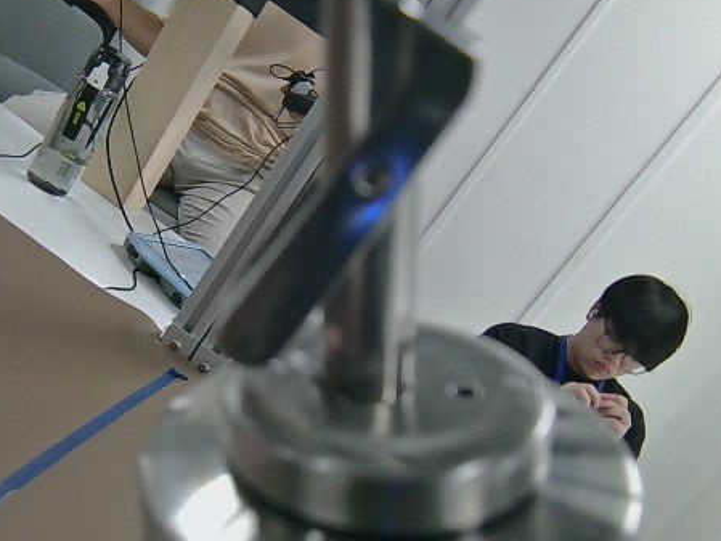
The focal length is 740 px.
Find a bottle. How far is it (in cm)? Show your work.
Pixel: (65, 151)
Endpoints: (41, 189), (121, 55)
Size in the image = √((121 - 41)² + (189 - 55)²) = 156 px
True size ≈ 24.1 cm
Distance from the camera = focal length · true size / size in the image = 740 · 24.1 / 156 = 114.3 cm
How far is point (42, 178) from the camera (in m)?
1.168
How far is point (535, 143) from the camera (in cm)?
231.3
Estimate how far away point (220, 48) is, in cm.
124.6
